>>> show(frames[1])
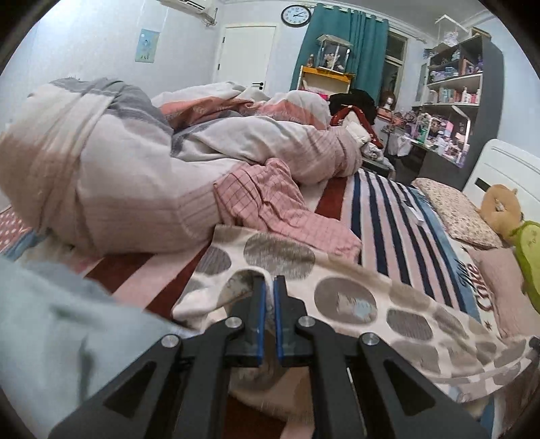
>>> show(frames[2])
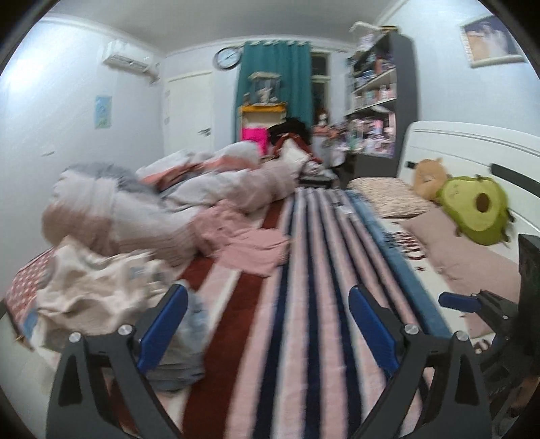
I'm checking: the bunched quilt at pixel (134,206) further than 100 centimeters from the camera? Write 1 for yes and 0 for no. 0
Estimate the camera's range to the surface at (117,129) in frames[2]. From where the picture was taken, the surface at (117,129) in frames[2] is about 193.3 centimeters away.
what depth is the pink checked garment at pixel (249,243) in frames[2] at In camera coordinates, the pink checked garment at pixel (249,243) in frames[2] has a depth of 63.7 centimeters.
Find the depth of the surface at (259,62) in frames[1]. The estimated depth of the surface at (259,62) in frames[1] from the camera is 226.9 centimeters.
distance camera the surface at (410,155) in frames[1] Seen from the camera, the surface at (410,155) in frames[1] lies at a depth of 131.5 centimeters.
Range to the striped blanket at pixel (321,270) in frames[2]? The striped blanket at pixel (321,270) in frames[2] has a depth from the camera of 56.8 centimeters.
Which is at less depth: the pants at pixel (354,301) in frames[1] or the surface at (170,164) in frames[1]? Of the pants at pixel (354,301) in frames[1] and the surface at (170,164) in frames[1], the shallower in depth is the surface at (170,164) in frames[1].
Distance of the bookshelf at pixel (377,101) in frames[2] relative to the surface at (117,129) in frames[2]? The actual distance between the surface at (117,129) in frames[2] and the bookshelf at pixel (377,101) in frames[2] is close to 307.6 centimeters.
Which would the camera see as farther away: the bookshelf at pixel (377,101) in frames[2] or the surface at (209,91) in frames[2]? Of the bookshelf at pixel (377,101) in frames[2] and the surface at (209,91) in frames[2], the one sitting further away is the surface at (209,91) in frames[2].
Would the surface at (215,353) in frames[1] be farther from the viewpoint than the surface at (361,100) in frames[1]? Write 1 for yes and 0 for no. 0
